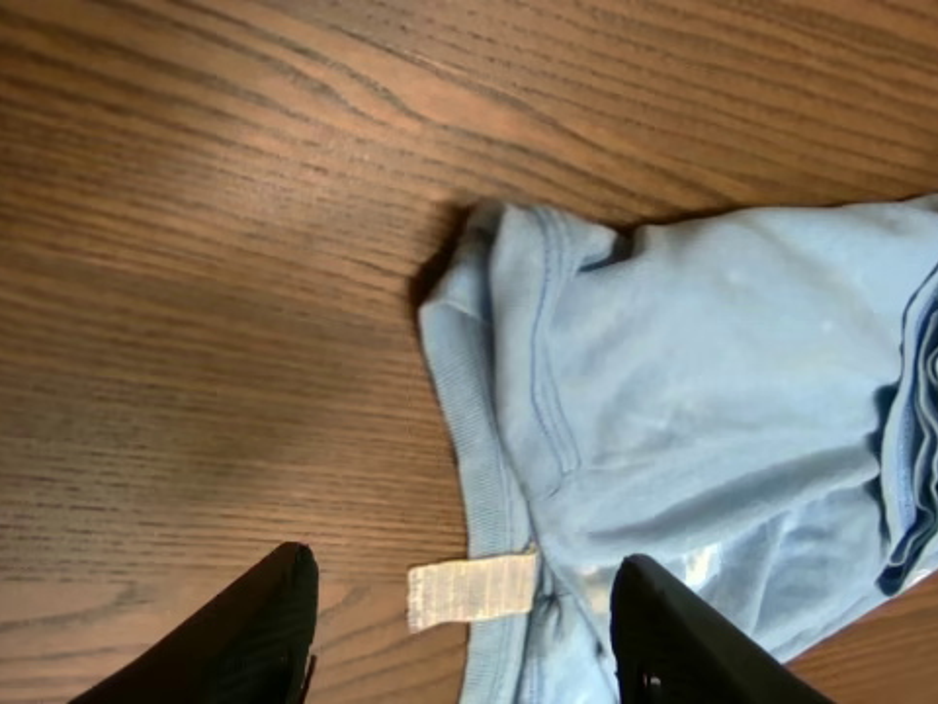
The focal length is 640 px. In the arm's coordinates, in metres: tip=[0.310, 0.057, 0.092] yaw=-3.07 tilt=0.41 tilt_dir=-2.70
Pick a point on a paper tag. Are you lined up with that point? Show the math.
Paper tag: at (464, 589)
Where the gripper would land: (333, 366)
Error right in the picture ≈ 0.043 m
Error up in the picture ≈ -0.090 m
Picture right, in the arm's axes = (cos(yaw), sin(yaw)) = (cos(-3.07), sin(-3.07)) = (-0.997, -0.072)
Picture up, in the arm's axes = (-sin(yaw), cos(yaw)) = (0.072, -0.997)
Move = error right × picture right + error up × picture up = 0.043 × (-0.997, -0.072) + (-0.090) × (0.072, -0.997) = (-0.049, 0.087) m
Goal = tip + move = (0.310, 0.057) + (-0.049, 0.087) = (0.261, 0.144) m
Distance to move = √((-0.049)² + 0.087²) = 0.100 m
Lined up (within 0.02 m)? 0.100 ≥ 0.02, so no
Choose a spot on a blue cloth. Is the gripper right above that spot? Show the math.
Blue cloth: at (765, 392)
Where the gripper would land: (333, 366)
Error right in the picture ≈ 0.167 m
Error up in the picture ≈ -0.028 m
Picture right, in the arm's axes = (cos(yaw), sin(yaw)) = (cos(-3.07), sin(-3.07)) = (-0.997, -0.072)
Picture up, in the arm's axes = (-sin(yaw), cos(yaw)) = (0.072, -0.997)
Move = error right × picture right + error up × picture up = 0.167 × (-0.997, -0.072) + (-0.028) × (0.072, -0.997) = (-0.169, 0.016) m
Goal = tip + move = (0.310, 0.057) + (-0.169, 0.016) = (0.141, 0.073) m
Distance to move = √((-0.169)² + 0.016²) = 0.170 m
Lined up (within 0.02 m)? 0.170 ≥ 0.02, so no
